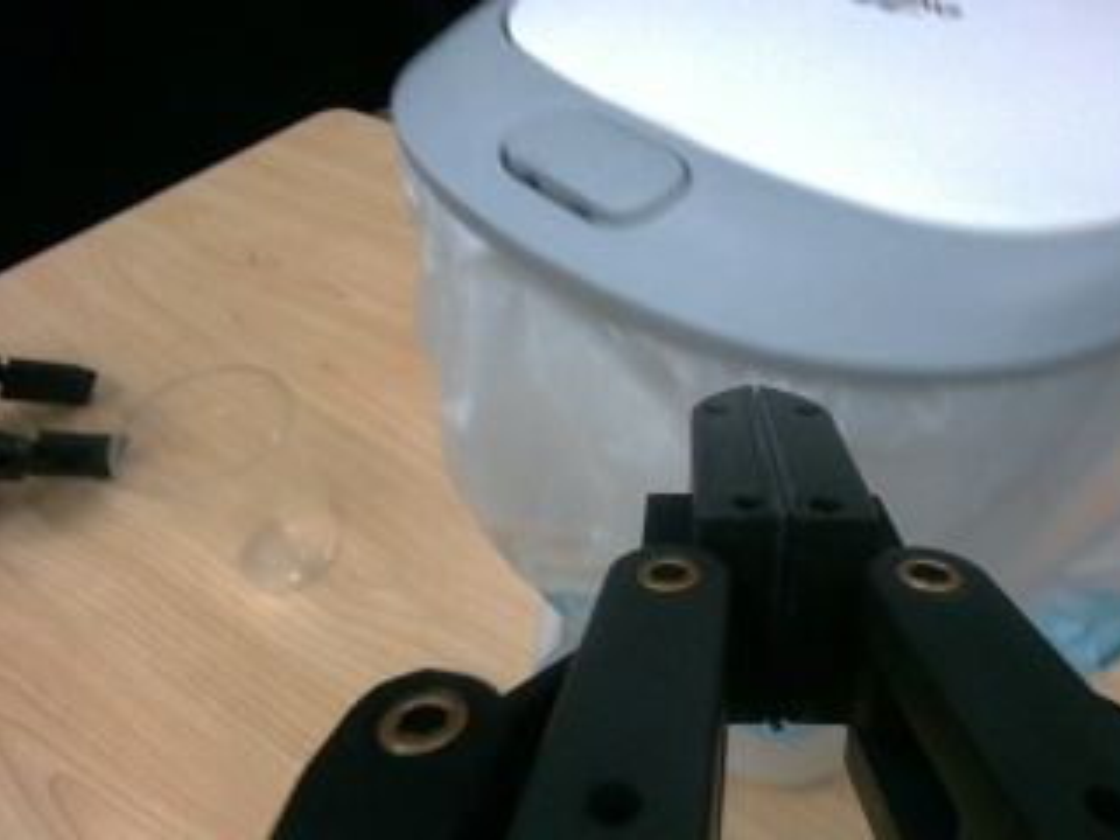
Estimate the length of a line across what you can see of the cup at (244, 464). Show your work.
Real size ≈ 10.1 cm
Endpoints: (153, 393), (338, 537)
Size in the image = √((338 - 153)² + (537 - 393)²) = 234 px
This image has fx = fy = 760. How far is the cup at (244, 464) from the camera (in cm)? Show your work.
Distance = focal length · real size / size in the image = 760 · 10.1 / 234 = 32.8 cm
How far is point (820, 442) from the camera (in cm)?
9.2
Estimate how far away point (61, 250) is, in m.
0.552
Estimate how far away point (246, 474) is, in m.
0.297
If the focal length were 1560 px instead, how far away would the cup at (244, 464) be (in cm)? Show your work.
Distance = focal length · real size / size in the image = 1560 · 10.1 / 234 = 67.3 cm
